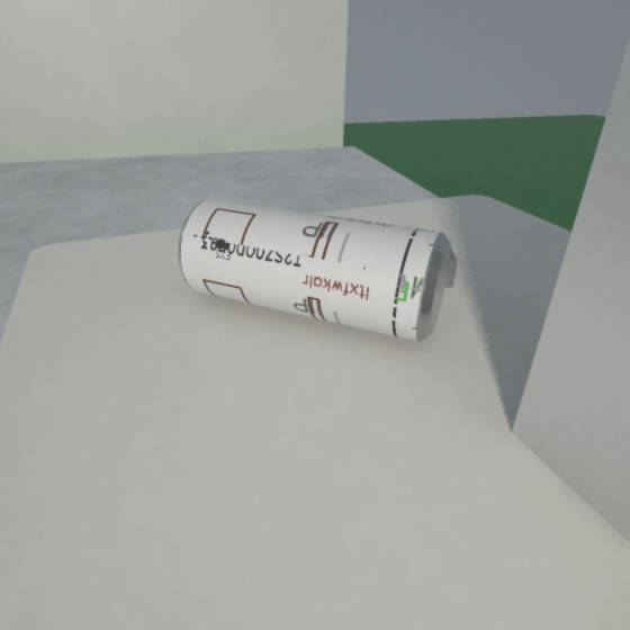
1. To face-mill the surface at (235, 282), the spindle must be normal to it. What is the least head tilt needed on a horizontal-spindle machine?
10 degrees.
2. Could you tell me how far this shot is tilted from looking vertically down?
59 degrees.
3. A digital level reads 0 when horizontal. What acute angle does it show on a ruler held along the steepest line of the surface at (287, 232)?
33 degrees.
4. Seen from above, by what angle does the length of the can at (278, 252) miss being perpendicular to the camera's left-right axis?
67 degrees.
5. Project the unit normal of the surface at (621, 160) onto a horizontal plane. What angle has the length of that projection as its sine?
90 degrees.
